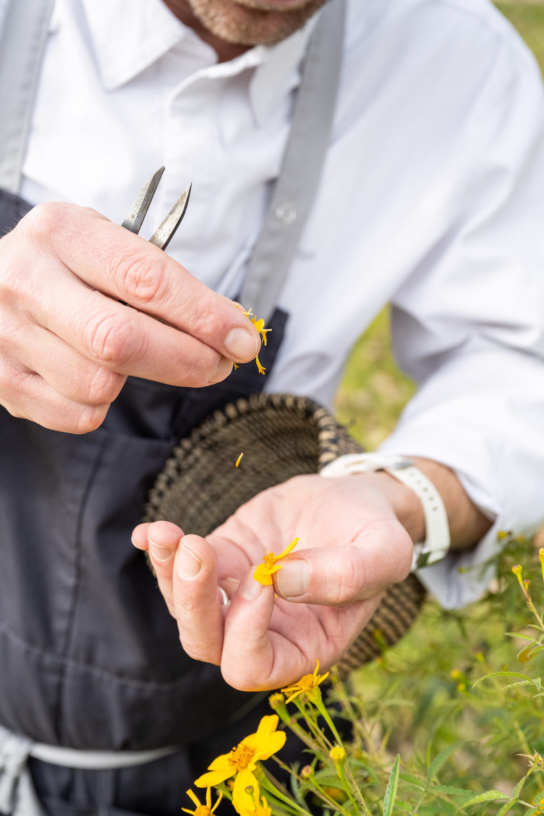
Q1. Tell me if the wristwatch is nearer to the camera than 30 cm. Yes or no?
A1. No.

Q2. Quick one: depth of the woven basket? Report lengths in centimeters. A rough figure will do.
A2. 65 cm.

Q3. Does the camera see point (539, 117) from a shorter distance than point (52, 336)? Yes or no?
A3. No.

